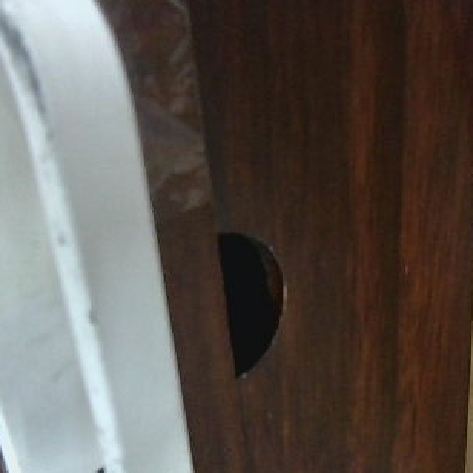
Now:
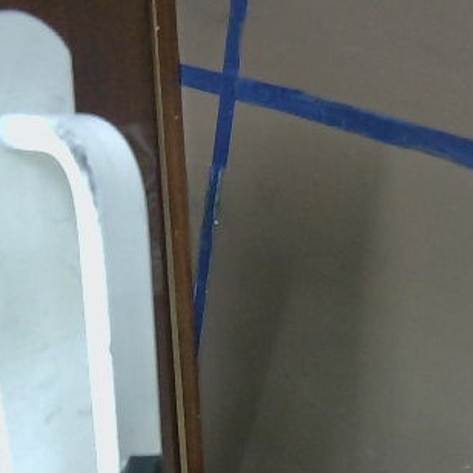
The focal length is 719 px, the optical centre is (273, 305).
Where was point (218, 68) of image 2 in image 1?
out of view
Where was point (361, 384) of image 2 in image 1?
out of view
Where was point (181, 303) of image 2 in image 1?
out of view
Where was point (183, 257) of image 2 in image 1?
out of view
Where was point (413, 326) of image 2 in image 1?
out of view
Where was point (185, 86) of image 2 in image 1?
out of view
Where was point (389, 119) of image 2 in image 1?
out of view
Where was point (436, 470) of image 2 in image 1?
out of view
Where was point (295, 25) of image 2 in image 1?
out of view
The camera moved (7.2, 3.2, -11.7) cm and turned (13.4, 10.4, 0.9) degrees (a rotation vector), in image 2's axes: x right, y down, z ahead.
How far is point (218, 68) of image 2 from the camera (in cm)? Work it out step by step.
Same point in image 1: out of view, so can't triangulate
Depth ~ 31.6 cm
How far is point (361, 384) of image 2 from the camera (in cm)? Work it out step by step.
Same point in image 1: out of view, so can't triangulate
Depth ~ 30.4 cm
